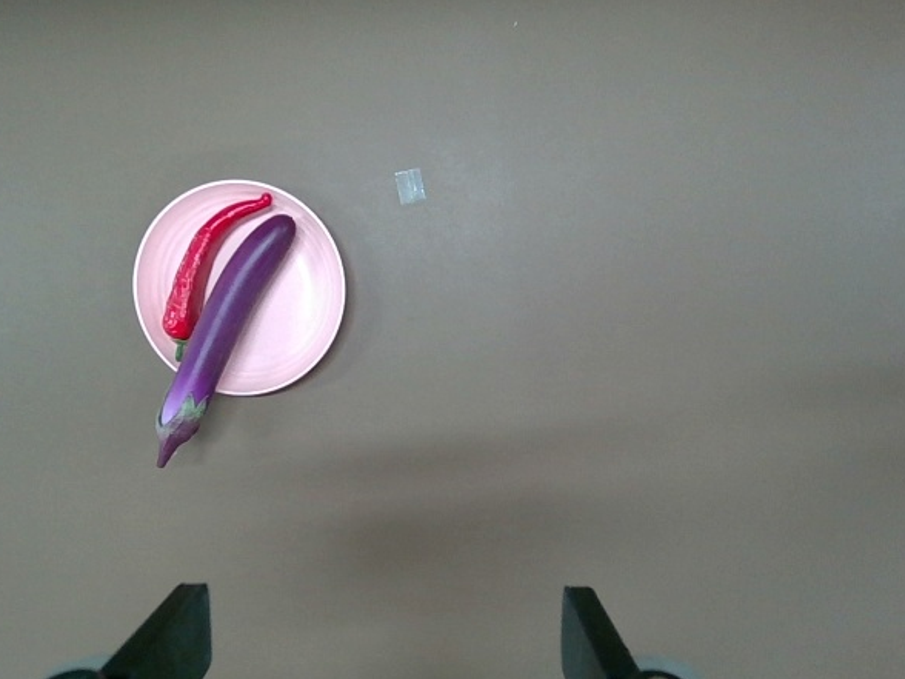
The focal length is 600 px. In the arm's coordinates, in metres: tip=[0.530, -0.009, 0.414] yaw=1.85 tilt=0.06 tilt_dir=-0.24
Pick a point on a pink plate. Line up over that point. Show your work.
Pink plate: at (293, 327)
Where the gripper would land: (428, 378)
Gap right in the picture ~ -0.129 m
Gap up in the picture ~ 0.052 m
Picture right, in the arm's axes = (cos(yaw), sin(yaw)) = (cos(1.85), sin(1.85)) = (-0.276, 0.961)
Picture up, in the arm's axes = (-sin(yaw), cos(yaw)) = (-0.961, -0.276)
Move = gap right * picture right + gap up * picture up = -0.129 * (-0.276, 0.961) + 0.052 * (-0.961, -0.276) = (-0.014, -0.138) m
New position = tip + move = (0.530, -0.009) + (-0.014, -0.138) = (0.516, -0.147) m
Distance to move = sqrt((-0.014)**2 + (-0.138)**2) = 0.139 m
Lined up before moving (within 0.02 m)? 0.139 >= 0.02, so no
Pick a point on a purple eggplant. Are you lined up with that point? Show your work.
Purple eggplant: at (253, 267)
Where the gripper would land: (428, 378)
Gap right in the picture ~ -0.153 m
Gap up in the picture ~ 0.108 m
Picture right, in the arm's axes = (cos(yaw), sin(yaw)) = (cos(1.85), sin(1.85)) = (-0.276, 0.961)
Picture up, in the arm's axes = (-sin(yaw), cos(yaw)) = (-0.961, -0.276)
Move = gap right * picture right + gap up * picture up = -0.153 * (-0.276, 0.961) + 0.108 * (-0.961, -0.276) = (-0.062, -0.177) m
New position = tip + move = (0.530, -0.009) + (-0.062, -0.177) = (0.468, -0.186) m
Distance to move = sqrt((-0.062)**2 + (-0.177)**2) = 0.188 m
Lined up (within 0.02 m)? 0.188 >= 0.02, so no
